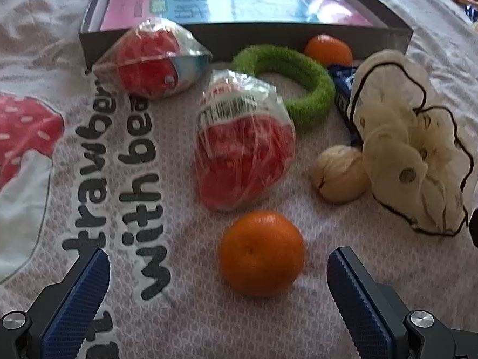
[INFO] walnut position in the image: <340, 174>
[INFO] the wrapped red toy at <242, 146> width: 5.2 centimeters
